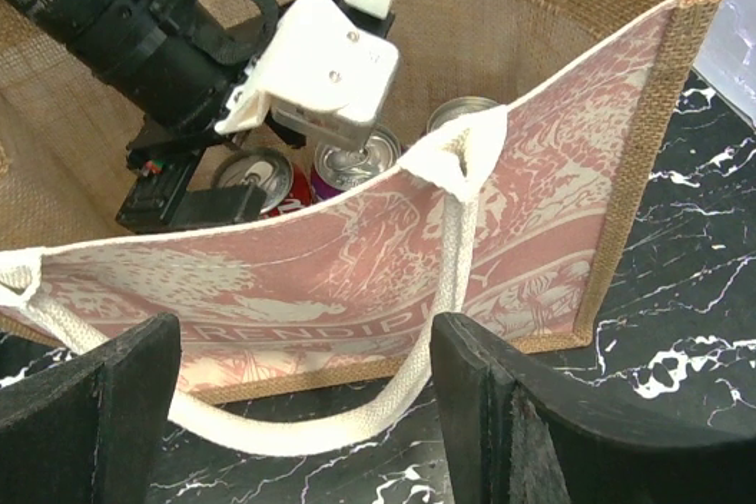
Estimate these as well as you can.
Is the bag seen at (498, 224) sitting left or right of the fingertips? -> Right.
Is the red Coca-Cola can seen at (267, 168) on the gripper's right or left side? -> Left.
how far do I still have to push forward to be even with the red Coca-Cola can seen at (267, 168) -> 7.3 inches.
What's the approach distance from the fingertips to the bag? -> 3.3 inches.
